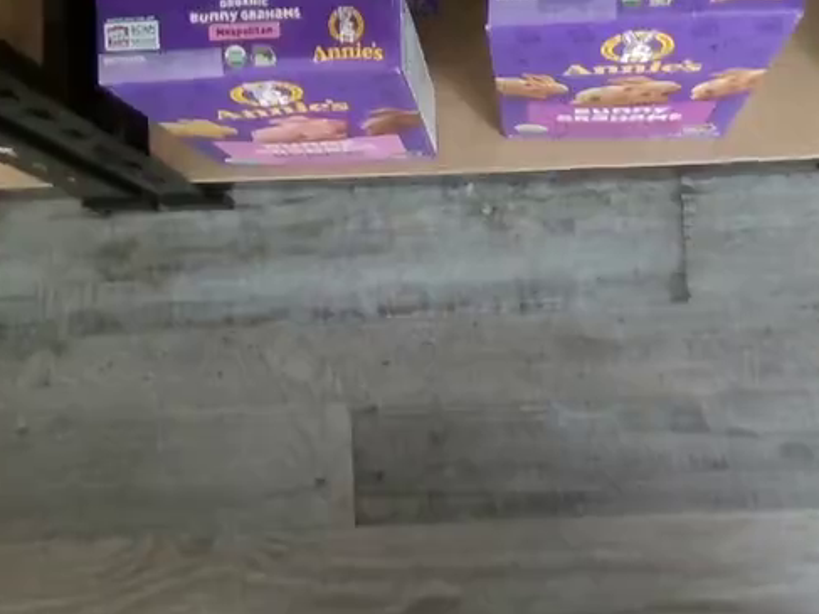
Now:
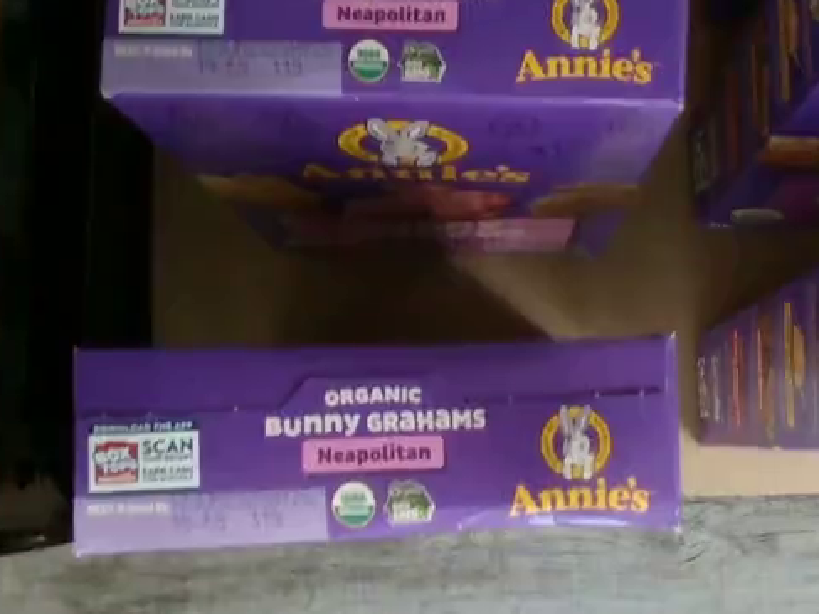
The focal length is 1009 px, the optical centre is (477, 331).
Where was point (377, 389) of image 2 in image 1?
[248, 2]
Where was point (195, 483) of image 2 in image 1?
[159, 50]
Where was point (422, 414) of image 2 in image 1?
[271, 14]
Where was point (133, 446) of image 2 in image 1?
[128, 32]
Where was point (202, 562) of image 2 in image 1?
[189, 243]
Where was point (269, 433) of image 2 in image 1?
[195, 24]
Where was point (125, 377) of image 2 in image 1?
out of view
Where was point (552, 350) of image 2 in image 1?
out of view
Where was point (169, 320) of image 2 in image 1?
hidden
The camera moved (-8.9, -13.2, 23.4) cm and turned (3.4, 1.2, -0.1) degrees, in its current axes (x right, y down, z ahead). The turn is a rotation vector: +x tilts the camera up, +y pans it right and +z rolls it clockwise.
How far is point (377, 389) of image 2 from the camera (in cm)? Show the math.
In image 1: (248, 2)
Lens distortion: small
Without the rotation = (248, 2) rotated by (-3.4, -1.2, 0.1) degrees = (230, 65)
Parallax in y = 65 - 389 = -324 px
Pixels from centre = 65 - 331 = -266 px
Depth = (focal length * move down - pixels from centre * move ahead) / parallax = (1009 * (-13.2) - (-266) * 23.4) / (-324) = (-13318.8 - (-6224.4)) / (-324) = -7094.4 / (-324) = 21.9 cm
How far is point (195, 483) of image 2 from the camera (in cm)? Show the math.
In image 1: (159, 50)
Lens distortion: small
Without the rotation = (159, 50) rotated by (-3.4, -1.2, 0.1) degrees = (141, 111)
Parallax in y = 111 - 483 = -372 px
Pixels from centre = 111 - 331 = -220 px
Depth = (focal length * move down - pixels from centre * move ahead) / parallax = (1009 * (-13.2) - (-220) * 23.4) / (-372) = (-13318.8 - (-5148)) / (-372) = -8170.8 / (-372) = 22.0 cm
